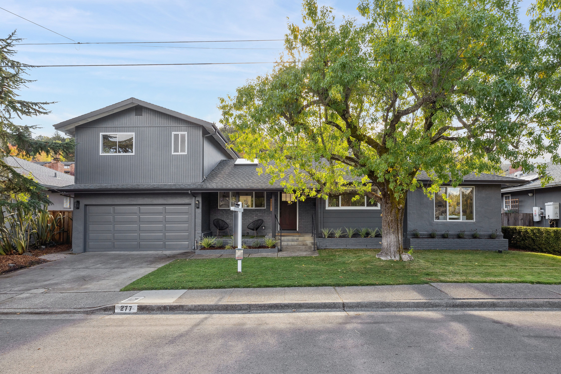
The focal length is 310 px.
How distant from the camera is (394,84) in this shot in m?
7.20

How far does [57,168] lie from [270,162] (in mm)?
18112

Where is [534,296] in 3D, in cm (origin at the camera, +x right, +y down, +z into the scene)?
(522, 225, 628)

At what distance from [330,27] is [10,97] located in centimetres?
1115

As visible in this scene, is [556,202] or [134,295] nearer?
[134,295]

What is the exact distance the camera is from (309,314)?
223 inches

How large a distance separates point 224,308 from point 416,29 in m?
7.65

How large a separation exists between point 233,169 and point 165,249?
5294mm

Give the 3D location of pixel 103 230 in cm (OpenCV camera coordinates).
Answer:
(-780, 192, 1348)

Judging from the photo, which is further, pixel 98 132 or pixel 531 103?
pixel 98 132

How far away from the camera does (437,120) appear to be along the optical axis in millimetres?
7406

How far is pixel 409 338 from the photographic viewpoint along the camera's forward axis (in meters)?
4.46

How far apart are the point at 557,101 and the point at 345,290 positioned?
6212 mm

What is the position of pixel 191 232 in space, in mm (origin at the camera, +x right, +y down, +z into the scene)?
(-3901, 2006, 13391)

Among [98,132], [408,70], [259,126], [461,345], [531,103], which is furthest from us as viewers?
[98,132]

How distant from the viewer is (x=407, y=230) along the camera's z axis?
44.8 feet

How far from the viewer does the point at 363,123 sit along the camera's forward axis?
10.2 m

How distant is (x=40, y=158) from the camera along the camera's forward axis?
134 ft

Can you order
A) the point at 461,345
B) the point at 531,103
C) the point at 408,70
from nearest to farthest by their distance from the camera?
the point at 461,345 → the point at 531,103 → the point at 408,70

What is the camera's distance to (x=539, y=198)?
53.9 ft

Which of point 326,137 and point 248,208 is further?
point 248,208

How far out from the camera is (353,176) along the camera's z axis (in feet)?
28.4

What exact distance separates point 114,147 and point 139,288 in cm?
894
